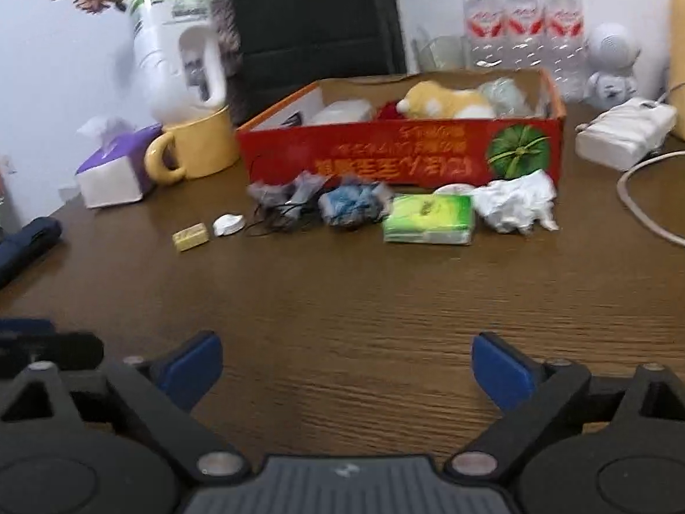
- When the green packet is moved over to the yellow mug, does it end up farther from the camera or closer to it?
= farther
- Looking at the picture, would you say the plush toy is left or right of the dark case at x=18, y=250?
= right
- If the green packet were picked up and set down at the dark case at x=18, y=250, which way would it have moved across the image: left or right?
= left
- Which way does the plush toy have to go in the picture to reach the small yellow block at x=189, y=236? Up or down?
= down
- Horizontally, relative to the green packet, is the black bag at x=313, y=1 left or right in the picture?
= left
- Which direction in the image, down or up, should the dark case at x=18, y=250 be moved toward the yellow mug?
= up
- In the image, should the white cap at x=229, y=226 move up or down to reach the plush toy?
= up
